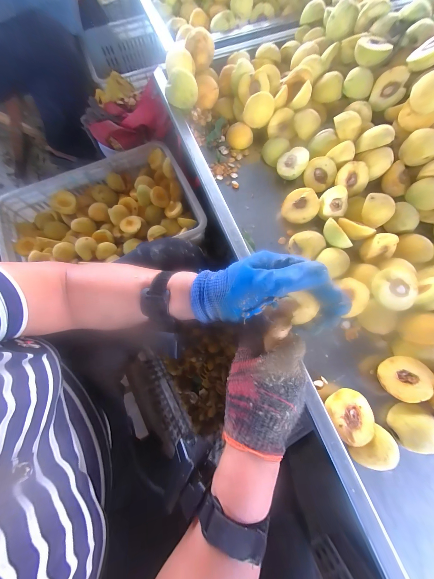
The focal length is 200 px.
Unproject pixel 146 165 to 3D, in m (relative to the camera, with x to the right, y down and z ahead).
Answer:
(-0.227, -0.400, 0.661)

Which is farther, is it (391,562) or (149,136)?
(149,136)

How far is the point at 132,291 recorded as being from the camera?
0.246 m

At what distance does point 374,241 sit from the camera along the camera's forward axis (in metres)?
0.336

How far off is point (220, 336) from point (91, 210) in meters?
0.548

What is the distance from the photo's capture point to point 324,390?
311mm

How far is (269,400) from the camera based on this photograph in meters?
0.189

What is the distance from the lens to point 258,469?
180 millimetres

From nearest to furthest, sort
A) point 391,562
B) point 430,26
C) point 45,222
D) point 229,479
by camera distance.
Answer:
point 229,479
point 391,562
point 430,26
point 45,222

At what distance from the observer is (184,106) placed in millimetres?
424

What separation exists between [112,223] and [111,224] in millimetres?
15

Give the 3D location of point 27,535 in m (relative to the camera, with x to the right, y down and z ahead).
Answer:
(-0.141, 0.184, 0.153)

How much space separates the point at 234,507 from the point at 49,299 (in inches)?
10.55

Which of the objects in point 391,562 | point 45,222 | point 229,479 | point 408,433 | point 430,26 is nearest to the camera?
point 229,479

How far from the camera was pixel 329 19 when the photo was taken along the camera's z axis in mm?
440

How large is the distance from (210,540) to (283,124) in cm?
62.4

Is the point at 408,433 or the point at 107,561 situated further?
the point at 408,433

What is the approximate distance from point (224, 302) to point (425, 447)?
13.19 inches

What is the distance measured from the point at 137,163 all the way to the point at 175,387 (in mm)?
717

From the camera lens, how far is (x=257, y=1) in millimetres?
541

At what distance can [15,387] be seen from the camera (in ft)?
0.598

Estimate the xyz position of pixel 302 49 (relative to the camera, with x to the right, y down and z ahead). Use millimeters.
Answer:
(190, -536, 457)

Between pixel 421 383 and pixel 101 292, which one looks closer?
pixel 101 292
